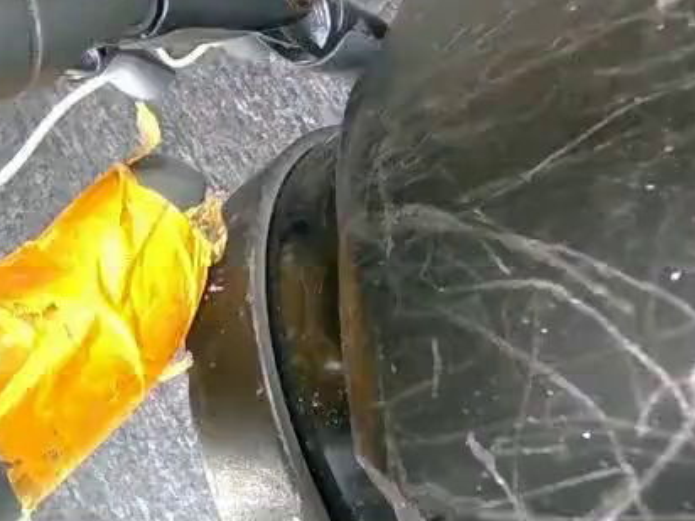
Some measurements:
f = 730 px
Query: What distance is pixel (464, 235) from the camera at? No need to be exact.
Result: 56 mm
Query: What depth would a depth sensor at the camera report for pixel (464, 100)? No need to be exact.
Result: 65 mm
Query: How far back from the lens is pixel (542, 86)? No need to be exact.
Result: 58 mm
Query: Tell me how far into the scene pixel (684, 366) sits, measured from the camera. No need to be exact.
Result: 42 mm
